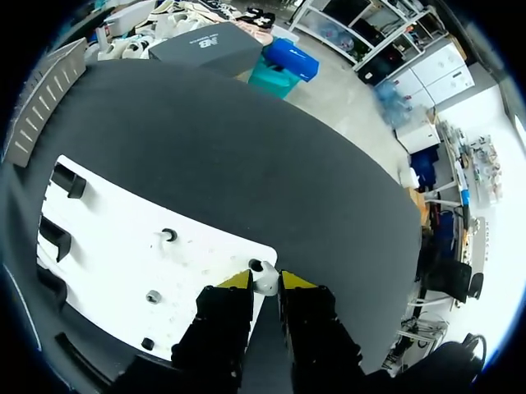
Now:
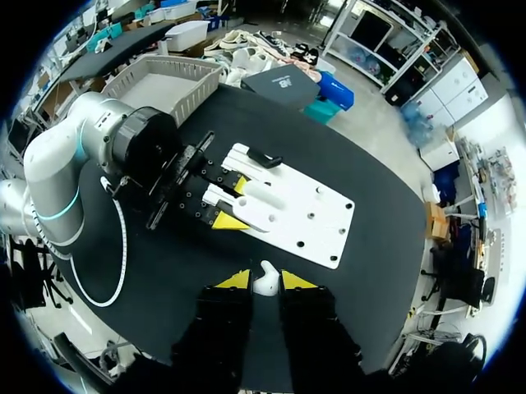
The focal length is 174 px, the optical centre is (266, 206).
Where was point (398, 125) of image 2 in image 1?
[371, 105]
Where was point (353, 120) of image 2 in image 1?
[320, 96]
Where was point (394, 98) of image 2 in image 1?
[368, 75]
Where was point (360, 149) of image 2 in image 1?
[307, 118]
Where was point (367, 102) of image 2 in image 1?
[338, 79]
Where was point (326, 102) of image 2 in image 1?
[283, 72]
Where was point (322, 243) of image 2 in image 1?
hidden
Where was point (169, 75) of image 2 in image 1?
out of view
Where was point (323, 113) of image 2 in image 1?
[277, 85]
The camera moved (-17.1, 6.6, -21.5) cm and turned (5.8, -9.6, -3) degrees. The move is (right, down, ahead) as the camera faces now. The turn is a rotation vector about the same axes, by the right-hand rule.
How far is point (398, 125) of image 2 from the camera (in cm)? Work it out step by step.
Same point in image 1: (371, 105)
Lens distortion: too large to triangulate
Estimated depth ≈ 181.7 cm
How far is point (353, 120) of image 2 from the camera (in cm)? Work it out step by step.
Same point in image 1: (320, 96)
Lens distortion: too large to triangulate
Estimated depth ≈ 157.9 cm
